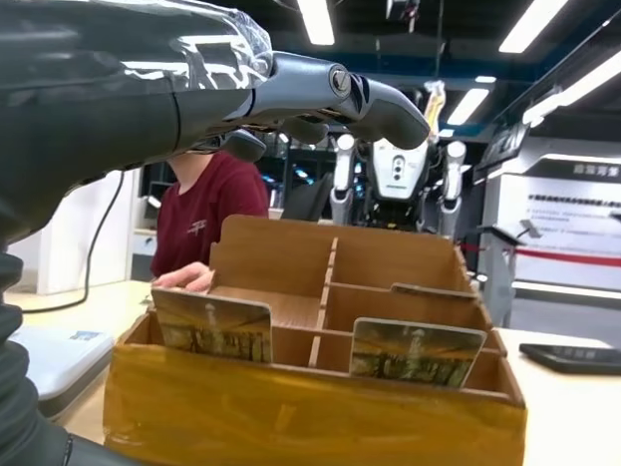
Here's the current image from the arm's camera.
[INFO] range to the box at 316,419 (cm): 19
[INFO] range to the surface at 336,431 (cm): 19
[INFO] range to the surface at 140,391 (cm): 21
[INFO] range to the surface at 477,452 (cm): 19
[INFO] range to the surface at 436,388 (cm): 19
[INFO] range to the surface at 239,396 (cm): 20
